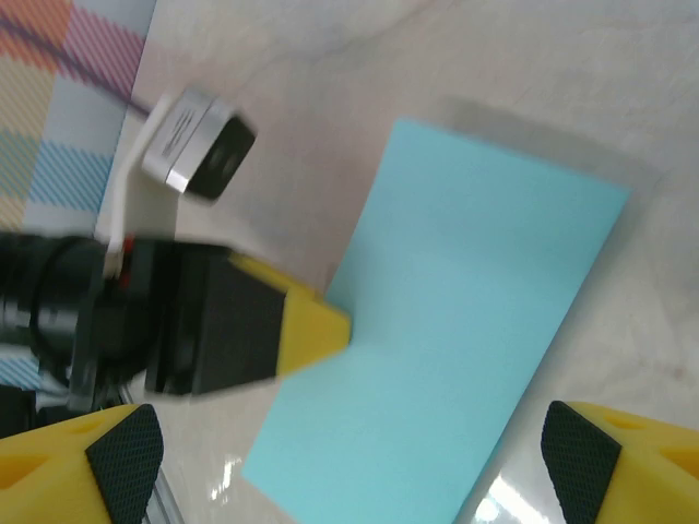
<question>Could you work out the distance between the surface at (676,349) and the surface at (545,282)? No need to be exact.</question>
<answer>0.04 meters</answer>
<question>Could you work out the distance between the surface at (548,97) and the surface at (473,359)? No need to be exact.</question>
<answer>0.11 meters</answer>
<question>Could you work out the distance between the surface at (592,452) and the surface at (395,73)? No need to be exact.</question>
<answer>0.21 meters</answer>
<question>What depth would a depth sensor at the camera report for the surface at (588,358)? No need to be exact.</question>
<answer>0.15 meters</answer>
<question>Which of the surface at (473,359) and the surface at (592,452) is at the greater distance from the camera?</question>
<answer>the surface at (473,359)</answer>
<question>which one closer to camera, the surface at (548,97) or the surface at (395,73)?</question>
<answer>the surface at (548,97)</answer>
